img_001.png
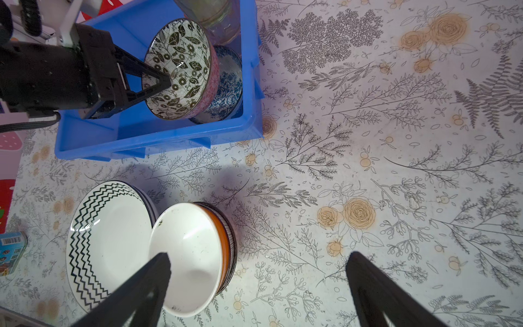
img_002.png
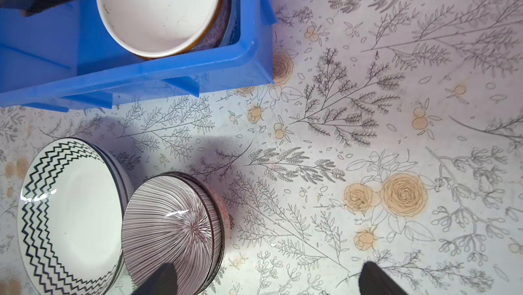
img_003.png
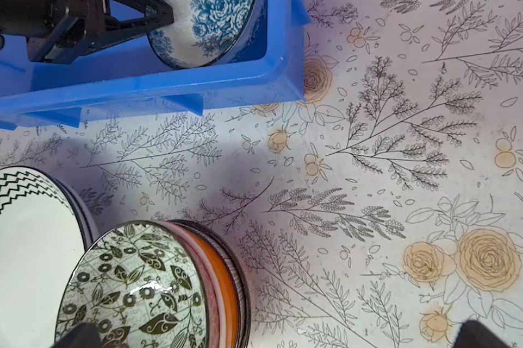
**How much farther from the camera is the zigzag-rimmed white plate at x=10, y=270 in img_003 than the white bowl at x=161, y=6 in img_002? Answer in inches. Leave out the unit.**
6.1

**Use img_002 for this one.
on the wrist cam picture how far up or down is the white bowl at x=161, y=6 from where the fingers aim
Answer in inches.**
4.3 up

